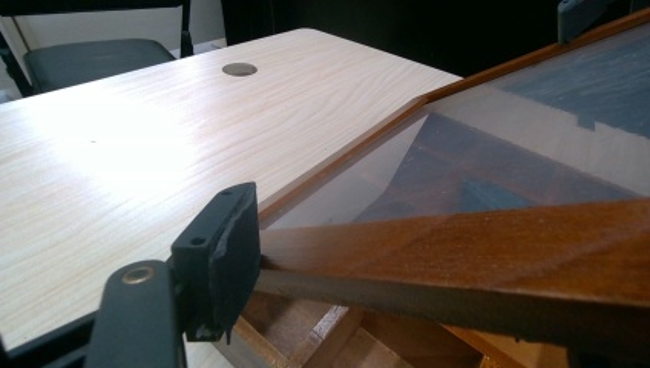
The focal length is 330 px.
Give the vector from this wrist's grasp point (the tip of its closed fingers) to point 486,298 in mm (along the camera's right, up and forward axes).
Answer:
(14, -9, -66)

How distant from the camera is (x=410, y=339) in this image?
176 millimetres

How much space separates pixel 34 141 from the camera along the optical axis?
31.2 cm

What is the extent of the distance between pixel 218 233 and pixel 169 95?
1.269 feet

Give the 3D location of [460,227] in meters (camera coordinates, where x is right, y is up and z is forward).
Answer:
(0.027, -0.009, 0.067)

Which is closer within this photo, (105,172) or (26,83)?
(105,172)

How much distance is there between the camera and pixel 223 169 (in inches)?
12.03

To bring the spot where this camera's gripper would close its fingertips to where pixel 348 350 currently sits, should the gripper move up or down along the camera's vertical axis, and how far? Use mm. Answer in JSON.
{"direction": "down", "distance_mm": 87}

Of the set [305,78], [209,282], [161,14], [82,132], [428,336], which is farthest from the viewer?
[161,14]

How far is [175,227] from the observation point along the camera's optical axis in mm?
249

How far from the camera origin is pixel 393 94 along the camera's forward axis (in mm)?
464

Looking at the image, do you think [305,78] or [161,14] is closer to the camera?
[305,78]

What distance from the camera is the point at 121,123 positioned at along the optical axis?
34.9cm

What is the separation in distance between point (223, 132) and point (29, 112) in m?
0.204

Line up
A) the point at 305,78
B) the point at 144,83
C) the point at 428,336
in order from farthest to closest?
the point at 305,78, the point at 144,83, the point at 428,336

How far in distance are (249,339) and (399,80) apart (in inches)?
17.75

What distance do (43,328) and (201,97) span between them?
291 mm

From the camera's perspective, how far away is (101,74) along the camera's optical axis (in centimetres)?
93.1

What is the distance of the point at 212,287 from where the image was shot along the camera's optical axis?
0.071 metres

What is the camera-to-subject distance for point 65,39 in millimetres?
1303

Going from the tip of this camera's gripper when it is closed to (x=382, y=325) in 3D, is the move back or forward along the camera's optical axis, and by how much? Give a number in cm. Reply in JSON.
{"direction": "forward", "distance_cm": 7.3}

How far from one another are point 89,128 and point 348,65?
1.200 feet

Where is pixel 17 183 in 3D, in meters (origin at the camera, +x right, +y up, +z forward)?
(-0.251, 0.001, 0.269)

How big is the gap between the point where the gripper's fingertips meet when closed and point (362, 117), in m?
0.306

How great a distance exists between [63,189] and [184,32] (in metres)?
0.897

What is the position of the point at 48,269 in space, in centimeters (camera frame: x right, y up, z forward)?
(-17.9, -5.5, 21.4)
